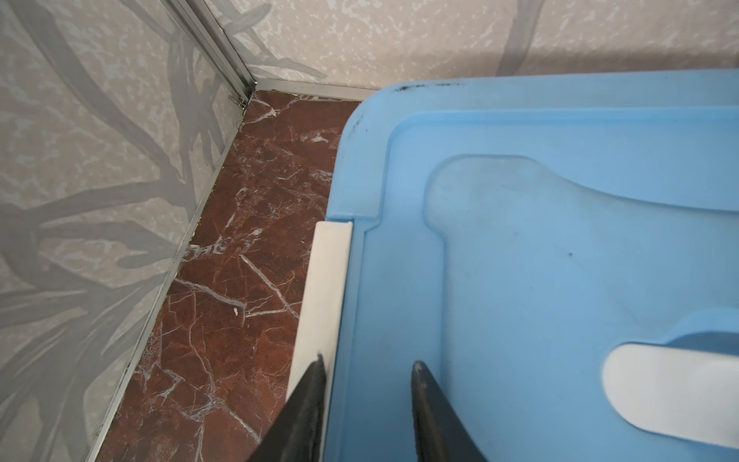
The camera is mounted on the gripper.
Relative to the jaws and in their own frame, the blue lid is 7.3 cm right, 4.9 cm up and 4.0 cm forward.
